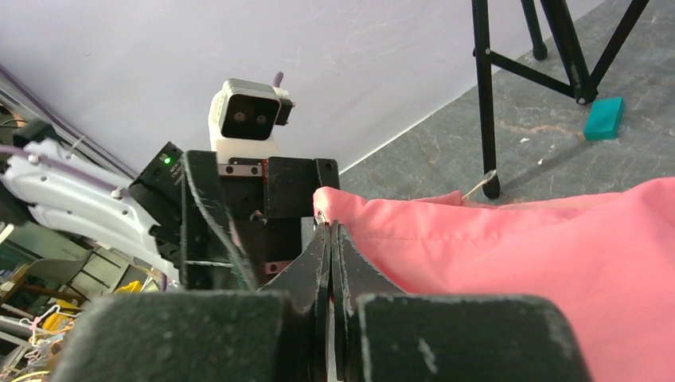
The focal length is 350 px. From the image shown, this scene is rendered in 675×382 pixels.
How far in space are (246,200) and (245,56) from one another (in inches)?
17.21

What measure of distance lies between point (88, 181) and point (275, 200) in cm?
25.2

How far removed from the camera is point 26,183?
362mm

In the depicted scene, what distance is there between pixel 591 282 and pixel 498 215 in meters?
0.060

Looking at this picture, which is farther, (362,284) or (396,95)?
(396,95)

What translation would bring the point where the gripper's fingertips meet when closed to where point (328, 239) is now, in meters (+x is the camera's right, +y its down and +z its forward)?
(-0.001, 0.000, -0.028)

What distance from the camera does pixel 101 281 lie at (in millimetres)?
4005

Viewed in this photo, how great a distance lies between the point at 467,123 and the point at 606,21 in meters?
0.221

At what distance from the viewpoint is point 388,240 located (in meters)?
0.154

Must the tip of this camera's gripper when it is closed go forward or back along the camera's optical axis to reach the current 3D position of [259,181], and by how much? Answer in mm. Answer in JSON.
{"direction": "forward", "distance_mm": 121}

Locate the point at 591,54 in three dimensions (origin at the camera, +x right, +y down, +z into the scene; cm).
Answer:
(33.1, -17.9, 44.2)

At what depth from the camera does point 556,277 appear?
0.558 ft

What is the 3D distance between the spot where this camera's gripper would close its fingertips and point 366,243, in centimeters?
1.7

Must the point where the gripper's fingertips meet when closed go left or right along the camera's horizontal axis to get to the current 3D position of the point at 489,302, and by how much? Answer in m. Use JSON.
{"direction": "right", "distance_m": 0.016}

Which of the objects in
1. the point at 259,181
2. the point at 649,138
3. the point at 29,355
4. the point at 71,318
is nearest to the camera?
the point at 259,181

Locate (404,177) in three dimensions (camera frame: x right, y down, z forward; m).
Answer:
(0.105, -0.022, 0.524)

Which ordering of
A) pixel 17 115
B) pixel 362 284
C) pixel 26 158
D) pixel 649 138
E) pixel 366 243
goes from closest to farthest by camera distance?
pixel 362 284 → pixel 366 243 → pixel 649 138 → pixel 26 158 → pixel 17 115

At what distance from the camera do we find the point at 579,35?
1.583 feet

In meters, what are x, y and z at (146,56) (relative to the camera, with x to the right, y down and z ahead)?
(-0.336, -0.242, 0.607)

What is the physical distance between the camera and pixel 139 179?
11.85 inches

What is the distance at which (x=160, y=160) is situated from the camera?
1.005 ft

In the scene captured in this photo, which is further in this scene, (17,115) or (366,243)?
(17,115)

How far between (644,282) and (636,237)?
0.024 m

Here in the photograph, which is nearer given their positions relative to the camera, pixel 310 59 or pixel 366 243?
pixel 366 243

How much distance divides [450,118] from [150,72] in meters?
0.538

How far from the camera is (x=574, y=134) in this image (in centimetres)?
37.7

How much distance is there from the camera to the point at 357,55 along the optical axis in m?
0.608
